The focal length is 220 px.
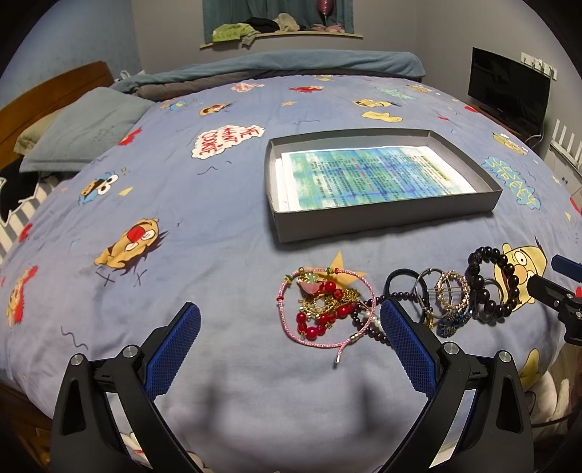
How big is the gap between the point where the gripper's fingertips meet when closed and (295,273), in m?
0.062

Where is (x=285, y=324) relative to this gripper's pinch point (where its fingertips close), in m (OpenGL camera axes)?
(-0.004, -0.031, -0.038)

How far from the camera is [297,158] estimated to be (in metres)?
0.327

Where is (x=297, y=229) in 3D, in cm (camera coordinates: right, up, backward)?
(0.6, 1.0, -20.2)

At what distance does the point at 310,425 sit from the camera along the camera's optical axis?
122 millimetres

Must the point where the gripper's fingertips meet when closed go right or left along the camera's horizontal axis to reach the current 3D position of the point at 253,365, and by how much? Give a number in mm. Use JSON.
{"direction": "left", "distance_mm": 28}

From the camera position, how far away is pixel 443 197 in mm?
186

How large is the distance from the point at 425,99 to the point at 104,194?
1.030 meters

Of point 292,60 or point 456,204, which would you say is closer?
point 456,204

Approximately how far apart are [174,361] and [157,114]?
95.6 cm

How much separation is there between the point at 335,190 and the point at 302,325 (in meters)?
0.167

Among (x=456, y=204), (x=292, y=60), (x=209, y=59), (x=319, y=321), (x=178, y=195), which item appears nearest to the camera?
(x=319, y=321)

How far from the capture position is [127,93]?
0.820 meters

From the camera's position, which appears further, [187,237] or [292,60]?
[292,60]

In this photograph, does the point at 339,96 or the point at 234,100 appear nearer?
the point at 339,96

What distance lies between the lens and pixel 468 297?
15.7 cm

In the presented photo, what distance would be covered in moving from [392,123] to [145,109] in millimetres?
1061

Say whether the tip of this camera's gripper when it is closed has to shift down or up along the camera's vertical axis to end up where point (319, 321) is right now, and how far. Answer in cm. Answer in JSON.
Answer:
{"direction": "down", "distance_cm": 3.0}

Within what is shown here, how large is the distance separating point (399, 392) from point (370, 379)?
0.028 meters

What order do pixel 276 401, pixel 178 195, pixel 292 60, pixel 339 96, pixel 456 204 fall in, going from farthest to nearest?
1. pixel 292 60
2. pixel 339 96
3. pixel 178 195
4. pixel 456 204
5. pixel 276 401

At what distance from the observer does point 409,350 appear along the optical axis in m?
0.073

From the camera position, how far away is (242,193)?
0.285 metres

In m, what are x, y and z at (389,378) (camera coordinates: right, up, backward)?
(0.076, -0.107, -0.138)

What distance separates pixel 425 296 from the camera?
167mm

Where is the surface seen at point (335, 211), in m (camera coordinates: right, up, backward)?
(0.039, 0.025, -0.190)

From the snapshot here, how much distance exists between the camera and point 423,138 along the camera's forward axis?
325 millimetres

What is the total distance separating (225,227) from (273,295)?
0.104m
